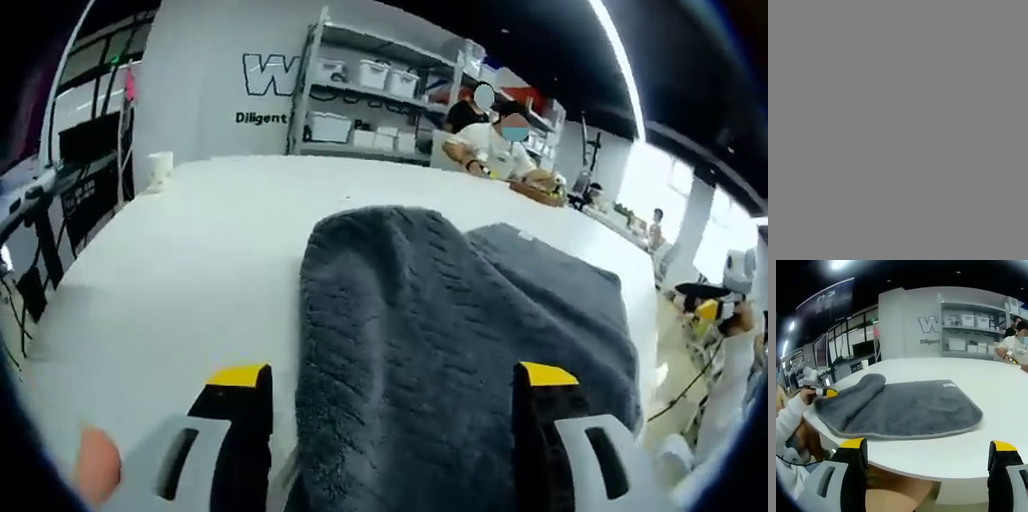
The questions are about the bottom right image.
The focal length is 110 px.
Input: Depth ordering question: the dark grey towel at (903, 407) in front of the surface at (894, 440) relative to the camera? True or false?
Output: false
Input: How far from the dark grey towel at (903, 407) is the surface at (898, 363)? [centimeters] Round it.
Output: Best guess: 80cm.
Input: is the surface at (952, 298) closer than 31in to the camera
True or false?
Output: false
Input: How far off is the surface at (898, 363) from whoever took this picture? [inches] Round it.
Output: About 43in.
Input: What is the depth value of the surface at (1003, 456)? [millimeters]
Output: About 50mm from the camera.
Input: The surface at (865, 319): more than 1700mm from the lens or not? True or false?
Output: true
